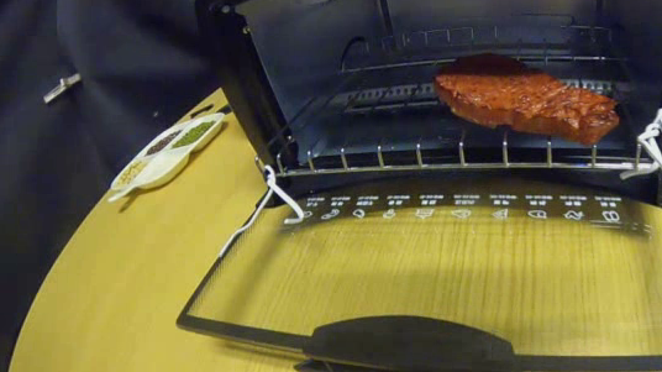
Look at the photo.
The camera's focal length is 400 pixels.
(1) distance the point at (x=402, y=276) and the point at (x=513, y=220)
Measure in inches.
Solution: 3 inches.
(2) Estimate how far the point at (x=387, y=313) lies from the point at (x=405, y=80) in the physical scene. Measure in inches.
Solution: 9 inches.
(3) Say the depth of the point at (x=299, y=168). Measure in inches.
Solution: 11 inches.
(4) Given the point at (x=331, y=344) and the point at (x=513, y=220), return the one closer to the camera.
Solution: The point at (x=331, y=344).
